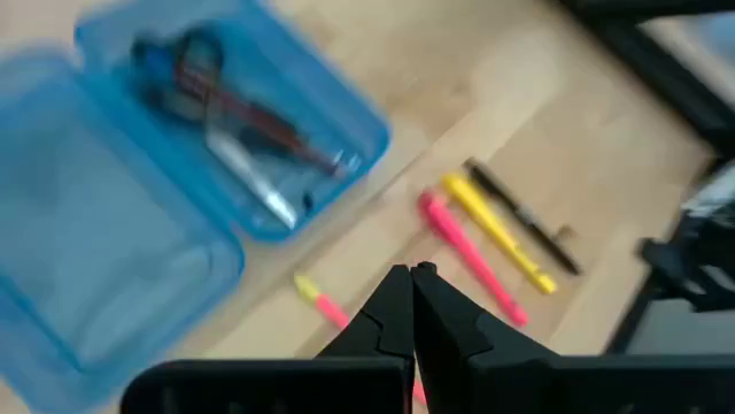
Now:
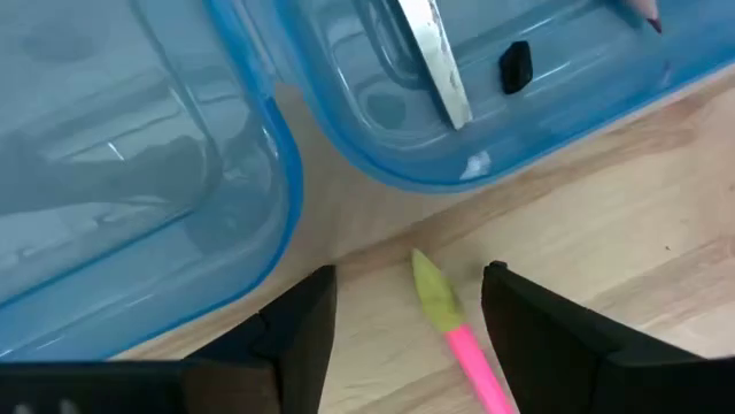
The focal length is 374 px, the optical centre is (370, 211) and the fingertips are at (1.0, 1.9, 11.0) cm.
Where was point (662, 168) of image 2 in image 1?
[377, 219]
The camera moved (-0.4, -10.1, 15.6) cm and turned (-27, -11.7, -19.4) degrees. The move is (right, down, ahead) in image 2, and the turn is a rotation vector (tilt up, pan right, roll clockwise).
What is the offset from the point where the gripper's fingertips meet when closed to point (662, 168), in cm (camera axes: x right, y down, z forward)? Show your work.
Same point in image 1: (377, 219)
Lens distortion: small
Without the rotation = (377, 219) rotated by (27, 11.7, 19.4) degrees = (489, 48)
Parallax in x = 489 - 662 = -173 px
Pixels from centre = 489 - 370 = 119 px
Depth = (focal length * move right - pixels from centre * move ahead) / parallax = (374 * (-0.4) - 119 * 15.6) / (-173) = (-149.6 - 1856.4) / (-173) = -2006 / (-173) = 11.6 cm
Right of the camera ≈ 9.2 cm
Down from the camera ≈ -1.4 cm
From the fingertips = (right, down, depth) - fingertips = (9.2, -1.4, 11.6) - (1.0, 1.9, 11.0) = (8.2, -3.3, 0.6) cm
Would closing now pinch that exact spot? no
